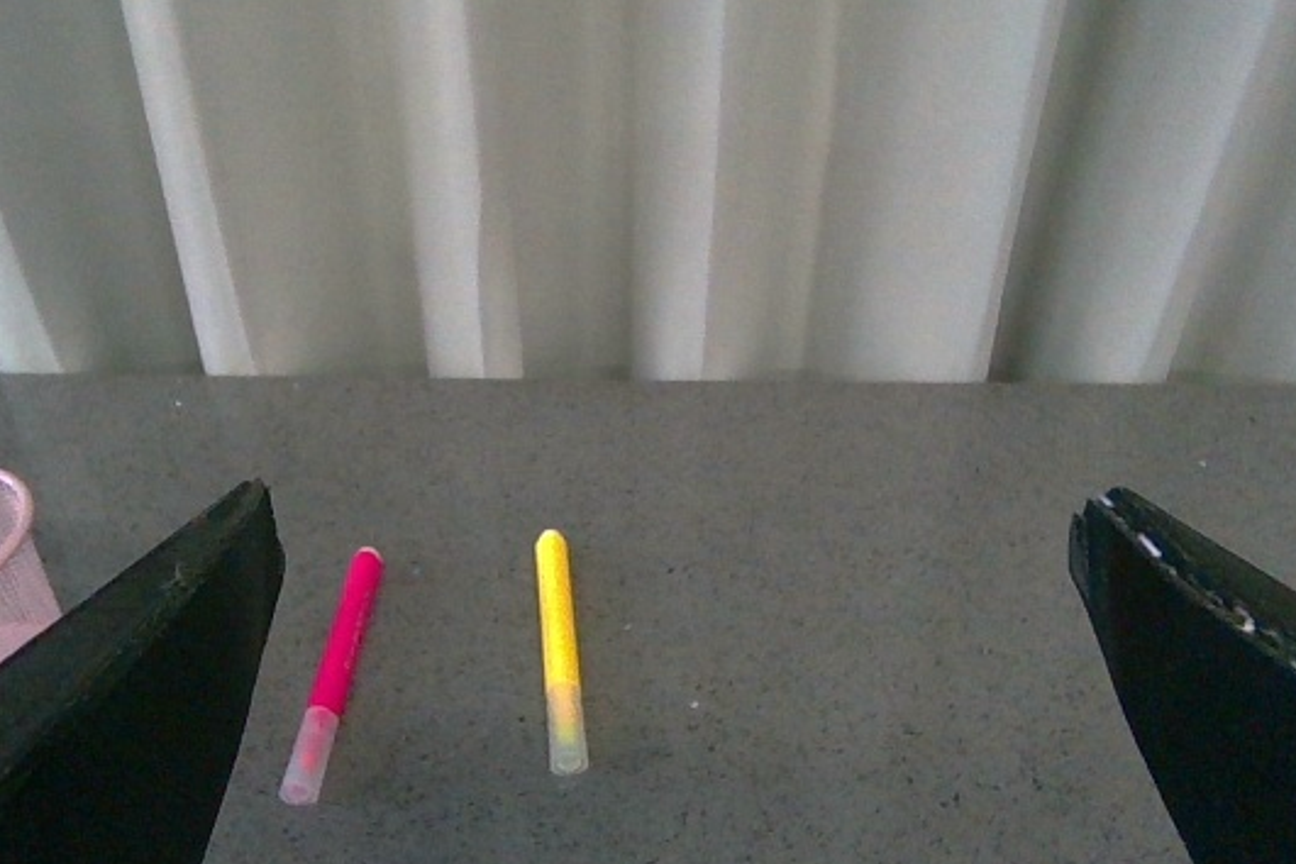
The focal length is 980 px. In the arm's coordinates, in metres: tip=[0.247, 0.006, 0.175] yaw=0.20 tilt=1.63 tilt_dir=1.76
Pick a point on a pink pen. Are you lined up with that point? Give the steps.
Pink pen: pixel (328, 694)
Going straight down, the gripper lands: below the picture
Offset right in the picture: about -0.125 m
Offset up in the picture: about 0.216 m
Picture right, in the arm's axes = (cos(yaw), sin(yaw)) = (cos(0.20), sin(0.20)) = (0.980, 0.199)
Picture up, in the arm's axes = (-sin(yaw), cos(yaw)) = (-0.199, 0.980)
Move = offset right * picture right + offset up * picture up = -0.125 * (0.980, 0.199) + 0.216 * (-0.199, 0.980) = (-0.165, 0.187) m
Goal = tip + move = (0.247, 0.006) + (-0.165, 0.187) = (0.082, 0.193) m
Length of the move = sqrt((-0.165)^2 + 0.187^2) = 0.249 m
Lined up (within 0.02 m)? 0.249 >= 0.02, so no
